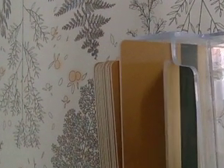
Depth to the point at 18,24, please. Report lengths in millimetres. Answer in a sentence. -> The point at 18,24 is at a depth of 358 millimetres.
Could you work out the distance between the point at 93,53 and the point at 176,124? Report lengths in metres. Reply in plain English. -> Straight-line distance, the point at 93,53 to the point at 176,124: 0.171 metres.
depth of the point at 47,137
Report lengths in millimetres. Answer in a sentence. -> In this image, the depth of the point at 47,137 is roughly 335 millimetres.
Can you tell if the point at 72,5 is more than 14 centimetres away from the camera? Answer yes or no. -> yes
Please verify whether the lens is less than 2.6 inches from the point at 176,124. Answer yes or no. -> no
